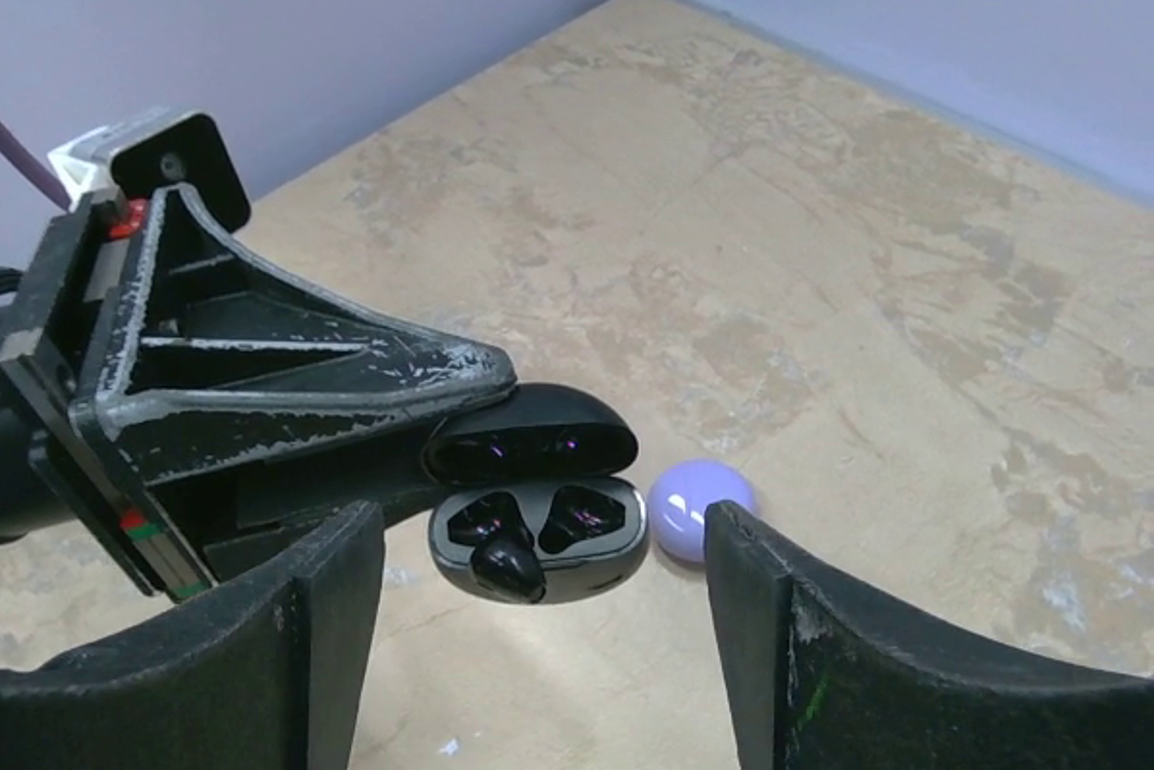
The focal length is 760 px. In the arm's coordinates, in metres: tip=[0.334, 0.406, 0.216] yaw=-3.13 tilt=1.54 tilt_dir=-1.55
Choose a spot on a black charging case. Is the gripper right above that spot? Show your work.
Black charging case: at (541, 527)
Where the gripper would land: (554, 553)
Gap right in the picture ≈ -0.002 m
Gap up in the picture ≈ 0.006 m
Picture right, in the arm's axes = (cos(yaw), sin(yaw)) = (cos(-3.13), sin(-3.13)) = (-1.000, -0.012)
Picture up, in the arm's axes = (-sin(yaw), cos(yaw)) = (0.012, -1.000)
Move = gap right · picture right + gap up · picture up = -0.002 · (-1.000, -0.012) + 0.006 · (0.012, -1.000) = (0.002, -0.006) m
Goal = tip + move = (0.334, 0.406) + (0.002, -0.006) = (0.336, 0.400) m
Distance to move = √(0.002² + (-0.006)²) = 0.006 m
Lined up (within 0.02 m)? 0.006 < 0.02, so yes
